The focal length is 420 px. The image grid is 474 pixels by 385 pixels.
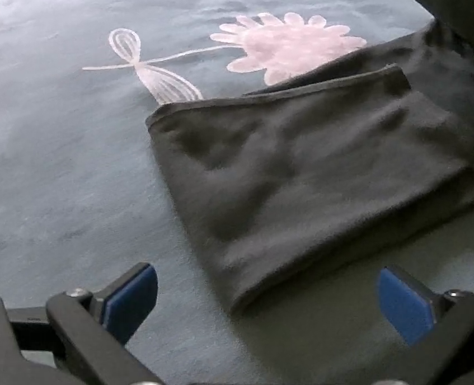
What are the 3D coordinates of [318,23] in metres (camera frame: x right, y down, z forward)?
(0.082, -0.171, 0.395)

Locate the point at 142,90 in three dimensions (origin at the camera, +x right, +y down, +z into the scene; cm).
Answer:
(-7.3, -7.7, 30.8)

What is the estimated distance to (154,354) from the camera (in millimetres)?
198

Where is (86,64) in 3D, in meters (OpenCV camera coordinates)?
(-0.128, -0.106, 0.325)

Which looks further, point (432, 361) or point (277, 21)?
point (277, 21)

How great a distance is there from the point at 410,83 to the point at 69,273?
0.965 feet

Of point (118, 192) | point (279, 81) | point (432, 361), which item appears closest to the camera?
point (432, 361)

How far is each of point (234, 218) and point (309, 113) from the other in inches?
3.88

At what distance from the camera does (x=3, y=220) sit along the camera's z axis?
0.234 meters

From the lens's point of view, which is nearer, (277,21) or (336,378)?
(336,378)

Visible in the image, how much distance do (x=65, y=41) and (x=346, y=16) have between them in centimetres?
28.8

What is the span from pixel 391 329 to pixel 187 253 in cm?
12.1

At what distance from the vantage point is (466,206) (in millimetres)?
256

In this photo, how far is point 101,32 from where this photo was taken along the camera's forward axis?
1.169 ft

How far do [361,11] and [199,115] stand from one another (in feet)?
0.884

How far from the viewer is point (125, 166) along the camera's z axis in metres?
0.265

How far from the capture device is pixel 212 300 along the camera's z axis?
21.7 cm

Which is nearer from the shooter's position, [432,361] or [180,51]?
[432,361]

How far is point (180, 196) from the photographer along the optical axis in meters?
0.243

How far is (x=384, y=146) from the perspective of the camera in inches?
10.42

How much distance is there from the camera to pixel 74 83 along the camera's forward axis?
0.310m

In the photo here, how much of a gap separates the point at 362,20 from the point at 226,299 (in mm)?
342

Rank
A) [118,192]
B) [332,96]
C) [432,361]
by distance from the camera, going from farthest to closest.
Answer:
[332,96] → [118,192] → [432,361]
